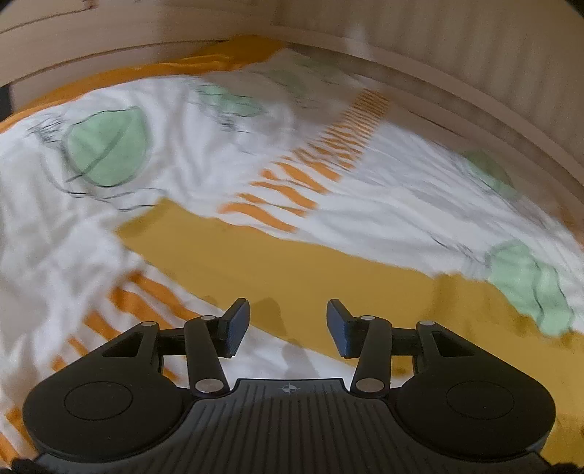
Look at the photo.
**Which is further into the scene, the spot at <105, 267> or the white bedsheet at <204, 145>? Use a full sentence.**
Ranking the spot at <105, 267> and the white bedsheet at <204, 145> by depth, the farther comes out as the white bedsheet at <204, 145>.

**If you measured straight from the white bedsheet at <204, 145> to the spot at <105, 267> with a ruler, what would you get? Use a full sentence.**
A string stretched from the white bedsheet at <204, 145> to the spot at <105, 267> would measure 23.5 centimeters.

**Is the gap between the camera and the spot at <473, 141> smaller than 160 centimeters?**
yes

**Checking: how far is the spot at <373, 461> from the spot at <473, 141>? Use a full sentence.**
The distance from the spot at <373, 461> to the spot at <473, 141> is 107.8 centimeters.

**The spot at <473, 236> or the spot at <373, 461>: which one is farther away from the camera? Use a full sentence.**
Between the spot at <473, 236> and the spot at <373, 461>, the more distant from the lens is the spot at <473, 236>.

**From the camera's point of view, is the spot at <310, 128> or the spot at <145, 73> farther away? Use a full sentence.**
Between the spot at <145, 73> and the spot at <310, 128>, the greater distance from the camera belongs to the spot at <310, 128>.

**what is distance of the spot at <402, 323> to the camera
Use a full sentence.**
The spot at <402, 323> has a depth from the camera of 22.0 centimeters.

